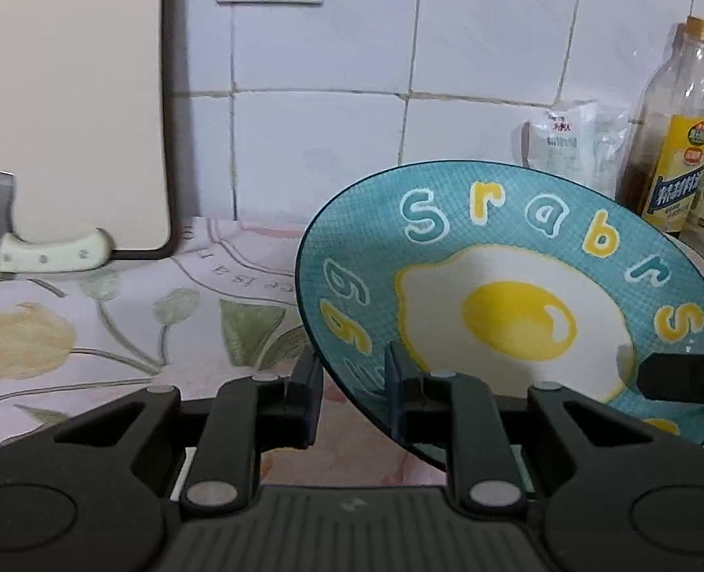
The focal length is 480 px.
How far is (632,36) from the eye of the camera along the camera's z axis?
1.222ft

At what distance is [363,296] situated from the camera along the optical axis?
19.6 centimetres

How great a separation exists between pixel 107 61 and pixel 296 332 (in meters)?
0.253

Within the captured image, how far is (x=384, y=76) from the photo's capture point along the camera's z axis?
0.385m

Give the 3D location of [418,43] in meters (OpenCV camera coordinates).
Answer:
(0.057, -0.204, 0.370)

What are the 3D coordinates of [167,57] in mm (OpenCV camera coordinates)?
(-147, -178, 331)

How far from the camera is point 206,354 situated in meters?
0.312

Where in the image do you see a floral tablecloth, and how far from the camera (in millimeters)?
[21, 333], 299 millimeters

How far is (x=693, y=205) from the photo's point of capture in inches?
17.87

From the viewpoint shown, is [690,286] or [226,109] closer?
[690,286]

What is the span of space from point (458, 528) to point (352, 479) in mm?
207

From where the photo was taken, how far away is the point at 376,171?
43.9 centimetres

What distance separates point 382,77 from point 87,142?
0.254 meters

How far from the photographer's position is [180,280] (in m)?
0.370

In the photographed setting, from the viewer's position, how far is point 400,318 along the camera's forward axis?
19.8 centimetres

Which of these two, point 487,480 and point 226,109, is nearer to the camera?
point 487,480

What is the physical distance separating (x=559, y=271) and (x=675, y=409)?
9.6 centimetres

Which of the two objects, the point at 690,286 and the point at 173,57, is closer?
the point at 690,286
